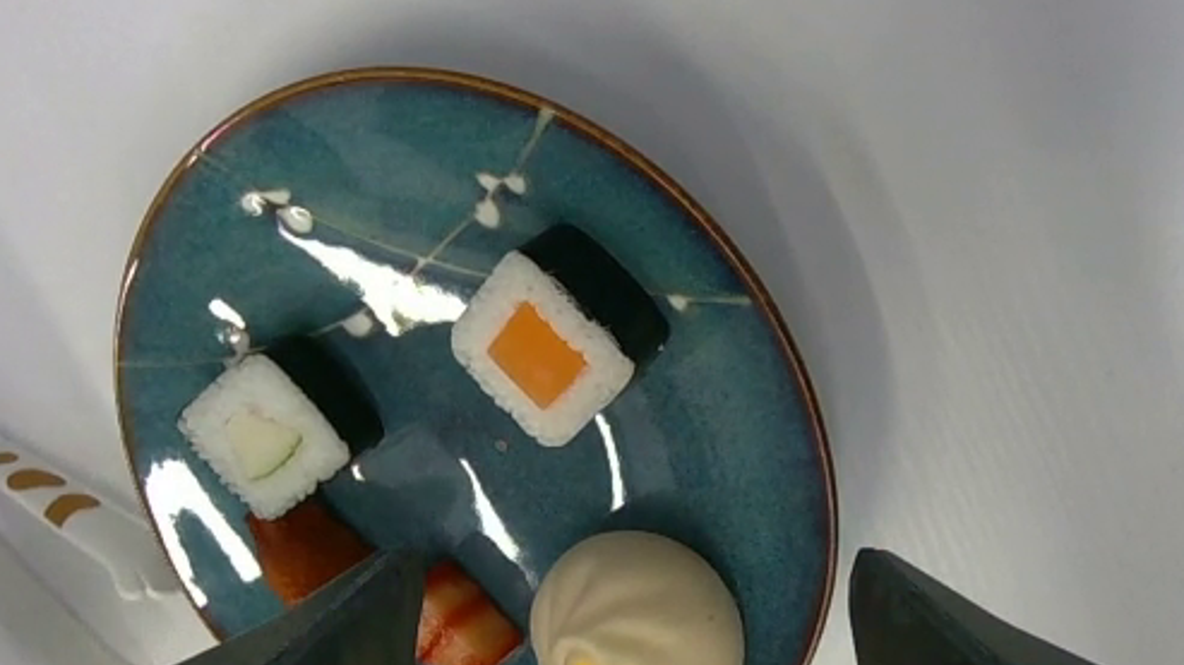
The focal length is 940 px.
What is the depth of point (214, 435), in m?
0.26
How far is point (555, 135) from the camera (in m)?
0.21
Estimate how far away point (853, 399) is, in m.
0.23
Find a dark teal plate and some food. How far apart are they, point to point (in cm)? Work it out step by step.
Dark teal plate: at (428, 171), depth ≈ 23.0 cm
Food: at (637, 622), depth ≈ 22.6 cm
Difference across the image ≈ 12.1 cm
Depth difference = 23.0 - 22.6 = 0.4 cm
Distance = √(difference across the image² + depth difference²) = √(12.1² + 0.4²) = 12.1 cm
